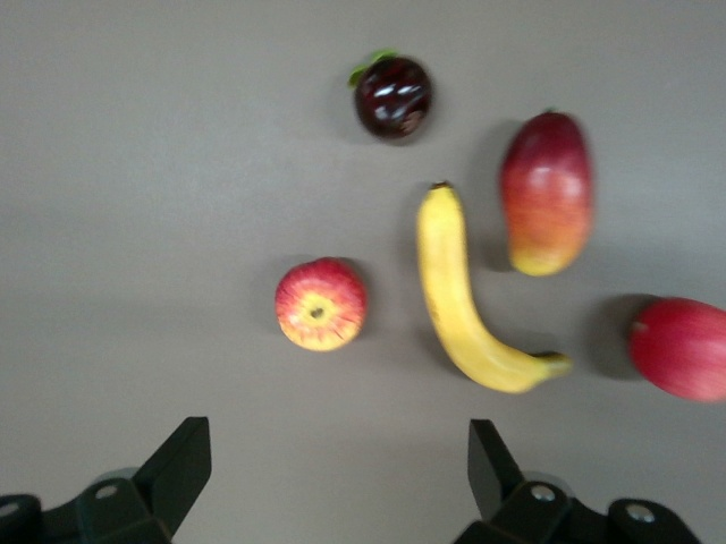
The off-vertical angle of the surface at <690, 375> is 63°.
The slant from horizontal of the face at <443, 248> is 5°.
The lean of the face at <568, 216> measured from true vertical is 77°.
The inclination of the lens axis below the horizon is 81°.
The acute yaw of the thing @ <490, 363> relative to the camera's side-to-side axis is 54°.
